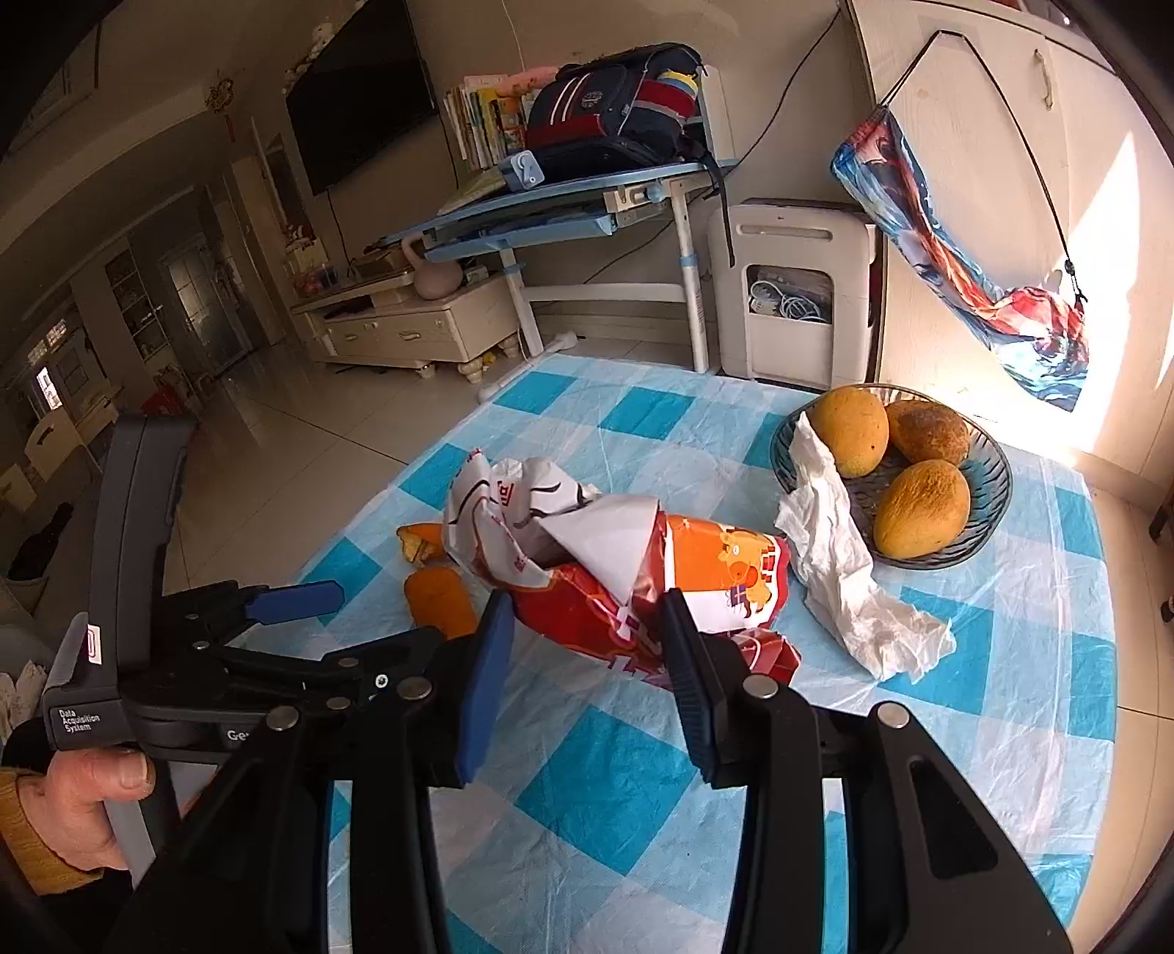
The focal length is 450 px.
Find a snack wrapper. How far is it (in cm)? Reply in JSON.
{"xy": [585, 561], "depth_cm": 11.7}
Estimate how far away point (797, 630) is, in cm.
17.7
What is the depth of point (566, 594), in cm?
11.5
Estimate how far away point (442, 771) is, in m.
0.060
